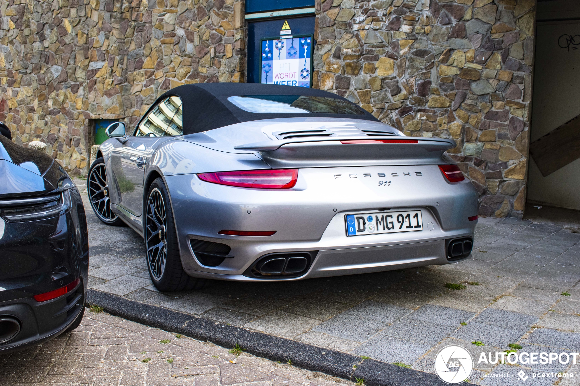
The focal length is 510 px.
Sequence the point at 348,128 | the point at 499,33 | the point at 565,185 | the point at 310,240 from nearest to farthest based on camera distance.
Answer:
the point at 310,240 → the point at 348,128 → the point at 499,33 → the point at 565,185

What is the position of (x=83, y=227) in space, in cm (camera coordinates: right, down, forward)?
(-98, 16, 244)

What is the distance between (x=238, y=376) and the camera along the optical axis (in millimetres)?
2355

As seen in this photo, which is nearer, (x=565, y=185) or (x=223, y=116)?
(x=223, y=116)

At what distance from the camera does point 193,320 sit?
2.89 metres

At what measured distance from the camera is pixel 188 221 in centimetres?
290

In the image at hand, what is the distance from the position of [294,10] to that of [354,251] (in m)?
6.51

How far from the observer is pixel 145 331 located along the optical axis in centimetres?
285

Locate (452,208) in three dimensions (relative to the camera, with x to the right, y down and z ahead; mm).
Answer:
(964, 92, 3041)

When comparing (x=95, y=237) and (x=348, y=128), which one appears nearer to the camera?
(x=348, y=128)

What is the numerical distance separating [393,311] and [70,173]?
32.5 ft

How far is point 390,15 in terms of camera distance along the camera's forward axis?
7371mm

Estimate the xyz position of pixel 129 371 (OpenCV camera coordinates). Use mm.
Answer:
(-752, 839, 2393)

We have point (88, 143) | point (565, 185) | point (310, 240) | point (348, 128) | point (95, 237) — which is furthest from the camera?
point (88, 143)

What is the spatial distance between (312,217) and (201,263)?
2.33ft

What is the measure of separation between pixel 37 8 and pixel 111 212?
317 inches

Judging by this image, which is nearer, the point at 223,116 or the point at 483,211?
the point at 223,116

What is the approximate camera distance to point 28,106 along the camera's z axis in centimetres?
1185

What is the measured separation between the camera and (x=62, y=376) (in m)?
2.35

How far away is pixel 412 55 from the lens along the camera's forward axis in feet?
23.8

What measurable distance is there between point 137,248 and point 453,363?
3100mm

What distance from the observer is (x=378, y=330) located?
2.81 m

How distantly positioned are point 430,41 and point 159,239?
5252mm
